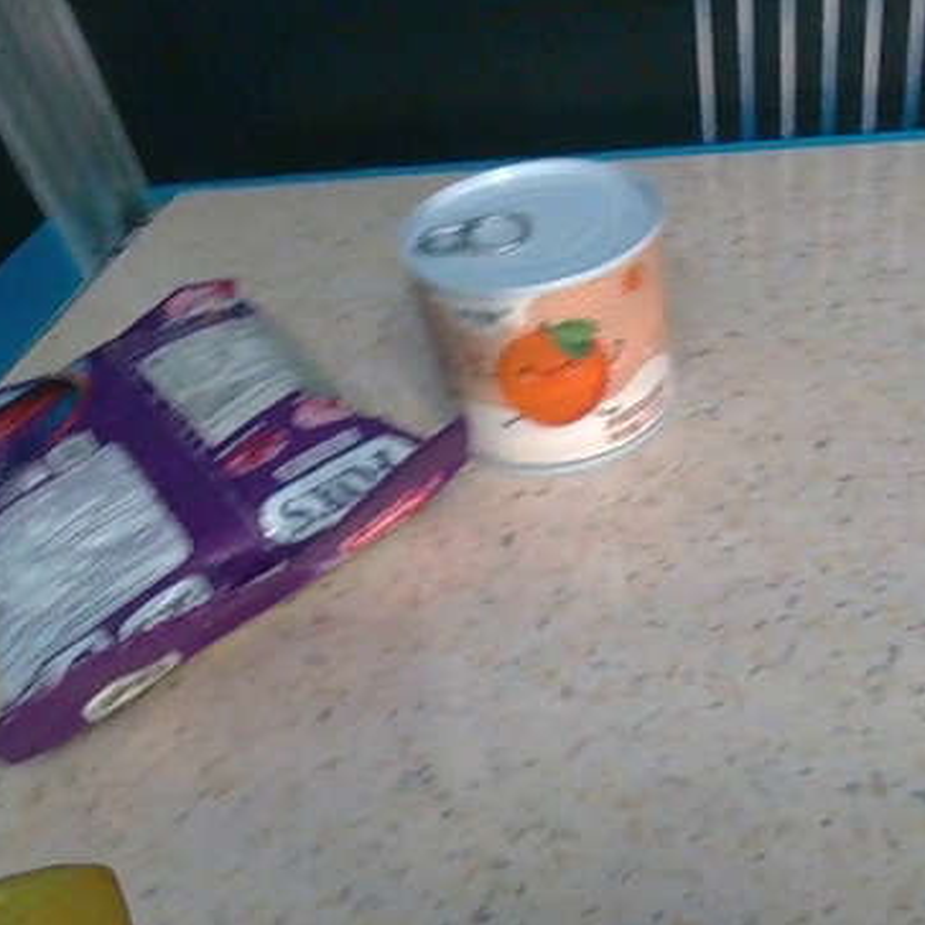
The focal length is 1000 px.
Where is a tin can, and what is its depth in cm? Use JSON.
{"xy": [536, 258], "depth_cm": 26.5}
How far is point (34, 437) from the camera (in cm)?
29.5
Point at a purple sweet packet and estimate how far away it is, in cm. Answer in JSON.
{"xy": [128, 500], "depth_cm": 26.6}
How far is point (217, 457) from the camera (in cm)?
27.1
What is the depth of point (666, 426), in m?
0.305
